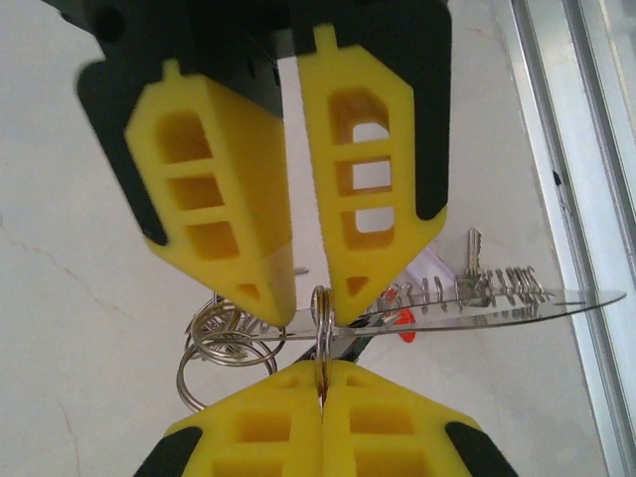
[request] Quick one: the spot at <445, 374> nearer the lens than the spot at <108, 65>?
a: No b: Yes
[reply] a
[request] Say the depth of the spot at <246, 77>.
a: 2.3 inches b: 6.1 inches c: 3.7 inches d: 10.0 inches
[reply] c
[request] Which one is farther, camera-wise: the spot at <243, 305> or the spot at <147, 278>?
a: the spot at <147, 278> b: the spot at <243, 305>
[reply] a
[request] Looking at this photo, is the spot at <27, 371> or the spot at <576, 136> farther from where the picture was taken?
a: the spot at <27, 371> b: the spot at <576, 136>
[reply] a
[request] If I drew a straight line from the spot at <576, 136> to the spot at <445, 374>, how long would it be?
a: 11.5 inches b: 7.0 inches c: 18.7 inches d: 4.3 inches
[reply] b
